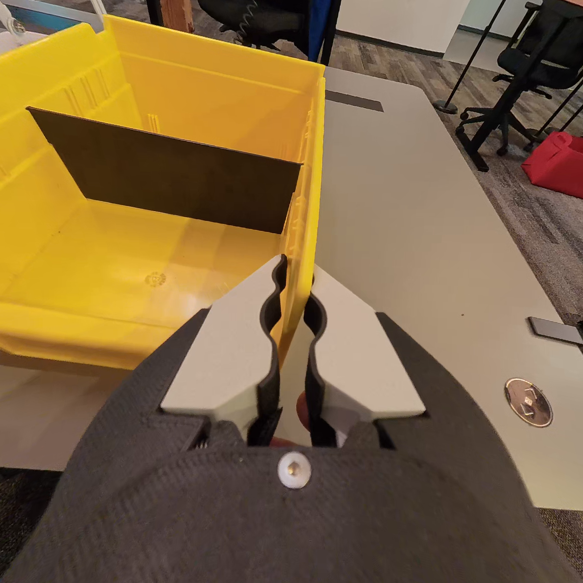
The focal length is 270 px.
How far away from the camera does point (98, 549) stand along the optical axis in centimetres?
4.2

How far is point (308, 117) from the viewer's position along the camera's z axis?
10.03 inches

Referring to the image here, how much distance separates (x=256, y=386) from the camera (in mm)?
70

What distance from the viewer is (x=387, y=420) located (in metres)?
0.06

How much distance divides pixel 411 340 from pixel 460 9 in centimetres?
518.4

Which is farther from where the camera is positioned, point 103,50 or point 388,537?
point 103,50

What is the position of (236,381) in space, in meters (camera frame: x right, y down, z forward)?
(-0.014, 0.023, 0.071)

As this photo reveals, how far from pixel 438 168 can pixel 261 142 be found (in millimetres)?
265

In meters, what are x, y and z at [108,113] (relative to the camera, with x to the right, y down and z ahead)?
(-0.173, -0.169, 0.252)

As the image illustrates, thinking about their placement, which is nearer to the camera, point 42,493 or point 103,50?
point 103,50

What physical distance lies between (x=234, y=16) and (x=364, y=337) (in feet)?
6.21

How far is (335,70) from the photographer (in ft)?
1.90

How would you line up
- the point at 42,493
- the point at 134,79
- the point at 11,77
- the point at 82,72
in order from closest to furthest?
the point at 11,77, the point at 82,72, the point at 134,79, the point at 42,493

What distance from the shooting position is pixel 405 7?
3.23m

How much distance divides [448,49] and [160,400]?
564.5 centimetres

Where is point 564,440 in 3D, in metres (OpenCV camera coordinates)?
(0.192, 0.104, 0.189)

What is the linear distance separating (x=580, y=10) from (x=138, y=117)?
7.671ft

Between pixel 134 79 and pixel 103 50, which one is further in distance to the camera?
pixel 134 79

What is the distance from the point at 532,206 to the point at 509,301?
212.0 cm

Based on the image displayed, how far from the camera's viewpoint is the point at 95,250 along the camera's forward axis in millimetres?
216

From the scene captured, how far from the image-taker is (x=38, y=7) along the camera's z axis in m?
0.51

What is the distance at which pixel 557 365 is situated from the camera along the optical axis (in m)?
0.22

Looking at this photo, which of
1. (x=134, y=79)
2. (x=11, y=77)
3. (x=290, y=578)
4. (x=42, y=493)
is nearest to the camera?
(x=290, y=578)
